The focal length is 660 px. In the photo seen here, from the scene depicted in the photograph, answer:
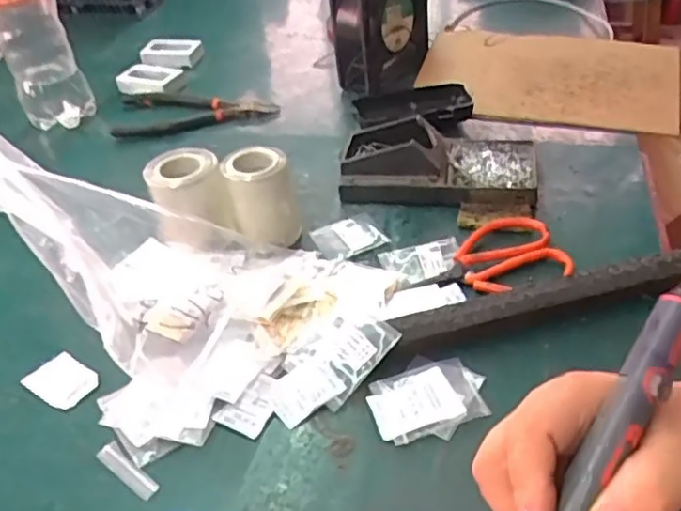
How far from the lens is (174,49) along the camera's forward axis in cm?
79.1

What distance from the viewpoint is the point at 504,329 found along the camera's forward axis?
0.410 metres

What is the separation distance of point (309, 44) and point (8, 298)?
470mm

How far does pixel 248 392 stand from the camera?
398mm

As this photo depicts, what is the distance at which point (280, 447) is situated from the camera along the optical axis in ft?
1.219

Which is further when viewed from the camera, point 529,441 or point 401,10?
point 401,10

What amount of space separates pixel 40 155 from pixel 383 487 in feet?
1.766

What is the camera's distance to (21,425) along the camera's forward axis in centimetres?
40.4

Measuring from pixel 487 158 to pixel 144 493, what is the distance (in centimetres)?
36.0

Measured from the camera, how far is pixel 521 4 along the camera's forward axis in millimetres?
867

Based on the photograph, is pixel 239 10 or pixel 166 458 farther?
pixel 239 10

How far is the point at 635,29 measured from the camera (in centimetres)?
219.3

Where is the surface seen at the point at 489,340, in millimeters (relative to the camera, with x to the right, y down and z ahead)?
(94, 53, 407)

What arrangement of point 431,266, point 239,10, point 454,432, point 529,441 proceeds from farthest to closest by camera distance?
1. point 239,10
2. point 431,266
3. point 454,432
4. point 529,441

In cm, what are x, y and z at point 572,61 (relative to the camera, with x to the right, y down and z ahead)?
(23.9, -19.9, 66.5)

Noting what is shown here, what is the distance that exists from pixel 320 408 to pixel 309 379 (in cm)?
2.0

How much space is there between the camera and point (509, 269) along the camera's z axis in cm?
45.8

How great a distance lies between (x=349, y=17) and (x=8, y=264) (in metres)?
0.378

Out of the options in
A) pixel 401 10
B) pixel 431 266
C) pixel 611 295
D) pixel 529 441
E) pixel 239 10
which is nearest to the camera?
pixel 529 441

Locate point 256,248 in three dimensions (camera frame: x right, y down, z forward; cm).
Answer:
(-6.0, -0.5, 50.7)

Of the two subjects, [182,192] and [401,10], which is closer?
[182,192]

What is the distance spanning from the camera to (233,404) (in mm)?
393

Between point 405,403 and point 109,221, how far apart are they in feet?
0.864
